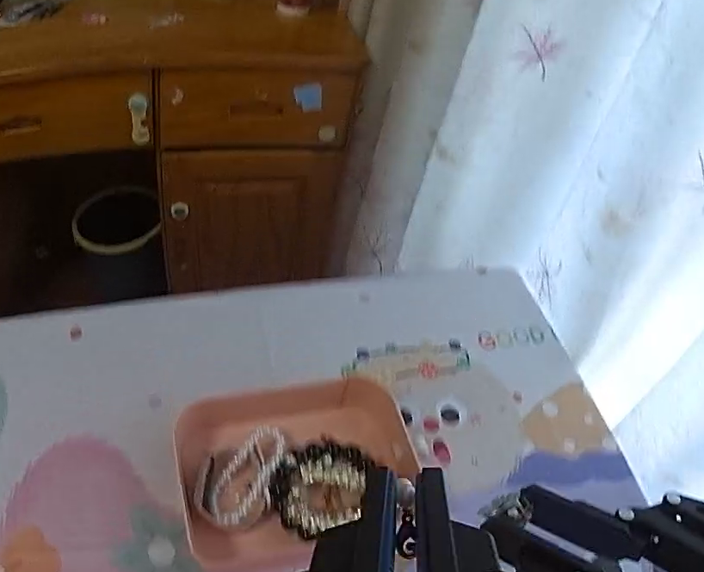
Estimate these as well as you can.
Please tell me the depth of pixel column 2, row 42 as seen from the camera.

The photo places pixel column 2, row 42 at a depth of 74.3 centimetres.

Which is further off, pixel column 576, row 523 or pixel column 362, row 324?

Of pixel column 576, row 523 and pixel column 362, row 324, the more distant from the viewpoint is pixel column 362, row 324.

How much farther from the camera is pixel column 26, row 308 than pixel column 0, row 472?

Pixel column 26, row 308 sits deeper in the scene than pixel column 0, row 472, by 93.5 centimetres.

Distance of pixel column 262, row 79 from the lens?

The z-distance from the camera to pixel column 262, row 79 is 81.8 centimetres.

